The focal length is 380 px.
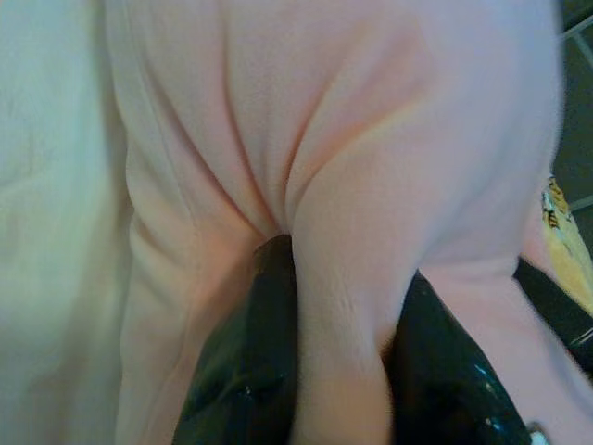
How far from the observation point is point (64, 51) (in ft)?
0.46

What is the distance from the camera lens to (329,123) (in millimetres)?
78

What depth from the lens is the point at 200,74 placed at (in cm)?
8.8

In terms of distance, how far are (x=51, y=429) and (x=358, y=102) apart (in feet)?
0.38

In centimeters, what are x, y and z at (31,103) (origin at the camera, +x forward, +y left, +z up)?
(12.8, 9.0, 4.1)

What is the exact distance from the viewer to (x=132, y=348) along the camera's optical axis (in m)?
0.11

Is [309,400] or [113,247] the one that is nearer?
[309,400]

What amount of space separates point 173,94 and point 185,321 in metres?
0.06

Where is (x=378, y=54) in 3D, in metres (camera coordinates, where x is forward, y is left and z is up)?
(0.079, -0.017, 0.035)

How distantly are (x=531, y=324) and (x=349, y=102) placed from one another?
107mm

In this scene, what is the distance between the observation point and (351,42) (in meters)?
0.08

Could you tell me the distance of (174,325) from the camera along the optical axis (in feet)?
0.33

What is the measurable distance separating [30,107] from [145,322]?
8.5cm

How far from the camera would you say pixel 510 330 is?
12.5 cm

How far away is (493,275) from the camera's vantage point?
0.13 metres

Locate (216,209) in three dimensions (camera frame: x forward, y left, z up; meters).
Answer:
(0.098, 0.021, 0.004)

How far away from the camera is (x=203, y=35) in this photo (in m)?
0.09

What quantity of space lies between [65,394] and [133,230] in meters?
0.05

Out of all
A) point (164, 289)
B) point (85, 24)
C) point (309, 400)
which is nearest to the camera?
point (309, 400)

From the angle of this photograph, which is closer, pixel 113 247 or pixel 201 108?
pixel 201 108

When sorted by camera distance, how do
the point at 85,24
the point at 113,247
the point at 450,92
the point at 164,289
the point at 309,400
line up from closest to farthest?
1. the point at 309,400
2. the point at 450,92
3. the point at 164,289
4. the point at 113,247
5. the point at 85,24
